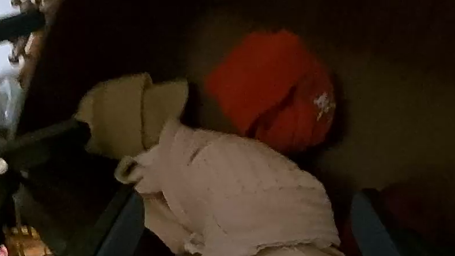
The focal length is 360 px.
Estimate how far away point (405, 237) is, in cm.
8.3
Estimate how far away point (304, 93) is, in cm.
17.2
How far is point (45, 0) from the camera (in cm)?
120.9
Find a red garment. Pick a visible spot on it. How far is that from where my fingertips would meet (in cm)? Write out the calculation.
Where the fingertips would meet: at (250, 196), depth ≈ 12.9 cm
Red garment: at (272, 86), depth ≈ 17.7 cm
Forward = object depth − fingertip depth = 17.7 − 12.9 = 4.8 cm
Right of the fingertips ≈ 1.1 cm
Down from the fingertips ≈ -4.3 cm
Straight-line distance = √(forward² + right² + down²) = √(4.8² + 1.1² + (-4.3)²) = 6.5 cm
